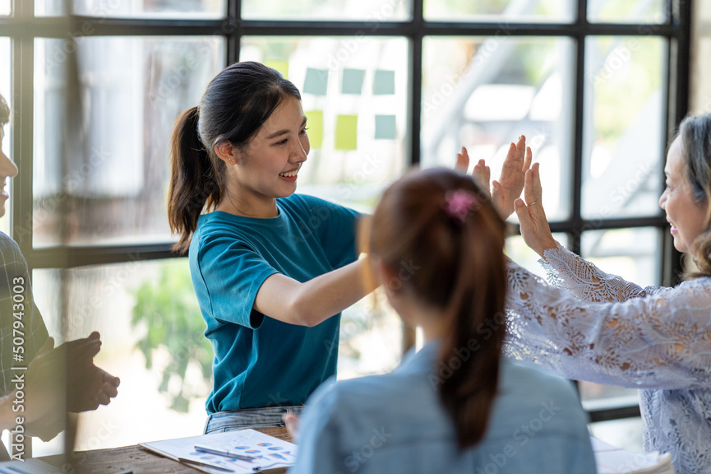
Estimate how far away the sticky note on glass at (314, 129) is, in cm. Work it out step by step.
Opposite edges: (314, 109), (317, 148)
True size ≈ 12.0 cm
Size in the image = √((317 − 314)² + (148 − 109)²) = 39 px
Focal length ≈ 1680 px
Distance = focal length × true size / size in the image = 1680 × 12.0 / 39 = 516.9 cm
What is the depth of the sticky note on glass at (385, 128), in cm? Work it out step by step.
Opposite edges: (386, 114), (386, 139)
True size ≈ 7.9 cm
Size in the image = 139 − 114 = 25 px
Distance = focal length × true size / size in the image = 1680 × 7.9 / 25 = 530.9 cm
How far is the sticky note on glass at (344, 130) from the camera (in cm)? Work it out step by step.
Opposite edges: (346, 114), (345, 150)
True size ≈ 11.3 cm
Size in the image = √((346 − 345)² + (150 − 114)²) = 36 px
Distance = focal length × true size / size in the image = 1680 × 11.3 / 36 = 527.3 cm
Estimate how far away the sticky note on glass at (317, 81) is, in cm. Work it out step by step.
Opposite edges: (315, 68), (315, 95)
True size ≈ 8.4 cm
Size in the image = 95 − 68 = 27 px
Distance = focal length × true size / size in the image = 1680 × 8.4 / 27 = 522.7 cm
